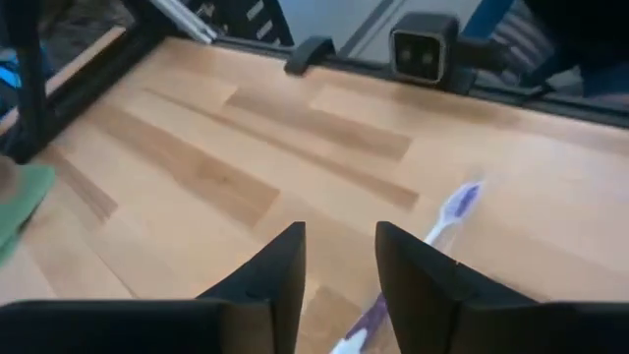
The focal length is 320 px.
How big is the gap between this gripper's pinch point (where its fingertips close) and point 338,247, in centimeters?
11.6

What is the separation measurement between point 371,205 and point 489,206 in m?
0.078

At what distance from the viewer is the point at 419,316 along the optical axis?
73 millimetres

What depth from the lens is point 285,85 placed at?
340 millimetres

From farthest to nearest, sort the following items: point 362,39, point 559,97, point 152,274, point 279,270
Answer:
point 362,39
point 152,274
point 559,97
point 279,270

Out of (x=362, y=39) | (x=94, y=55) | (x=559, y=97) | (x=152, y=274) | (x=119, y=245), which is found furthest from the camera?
(x=362, y=39)

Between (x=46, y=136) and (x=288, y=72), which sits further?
(x=46, y=136)

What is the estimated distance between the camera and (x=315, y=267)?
0.219m

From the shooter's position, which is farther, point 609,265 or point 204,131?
point 204,131

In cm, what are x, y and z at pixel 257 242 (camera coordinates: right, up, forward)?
(-4.5, -4.8, 24.4)

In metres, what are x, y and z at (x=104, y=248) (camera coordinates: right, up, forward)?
(-0.195, -0.063, 0.290)

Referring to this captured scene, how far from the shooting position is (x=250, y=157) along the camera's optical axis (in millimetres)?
296

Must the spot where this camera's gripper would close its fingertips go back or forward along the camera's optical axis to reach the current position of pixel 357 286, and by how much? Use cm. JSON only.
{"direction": "forward", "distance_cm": 9.4}

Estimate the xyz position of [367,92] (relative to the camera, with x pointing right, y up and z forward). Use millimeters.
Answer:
(47, 81, 296)

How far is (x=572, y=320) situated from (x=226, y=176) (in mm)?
281

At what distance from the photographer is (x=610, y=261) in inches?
6.70

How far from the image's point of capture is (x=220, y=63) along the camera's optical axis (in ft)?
1.329

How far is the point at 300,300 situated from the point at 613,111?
255 mm

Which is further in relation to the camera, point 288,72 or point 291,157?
point 288,72

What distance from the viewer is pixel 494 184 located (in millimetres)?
212

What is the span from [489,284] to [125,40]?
1.933ft

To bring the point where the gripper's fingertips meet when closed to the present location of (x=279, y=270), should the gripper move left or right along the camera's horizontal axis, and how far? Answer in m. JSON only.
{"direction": "left", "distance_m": 0.018}

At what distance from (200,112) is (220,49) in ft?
0.384

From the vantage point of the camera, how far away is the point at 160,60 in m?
0.461

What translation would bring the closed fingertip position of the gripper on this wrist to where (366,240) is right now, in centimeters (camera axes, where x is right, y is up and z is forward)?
(2.4, -2.2, 10.9)

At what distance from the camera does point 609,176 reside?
19.3 centimetres

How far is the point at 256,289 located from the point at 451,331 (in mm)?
38
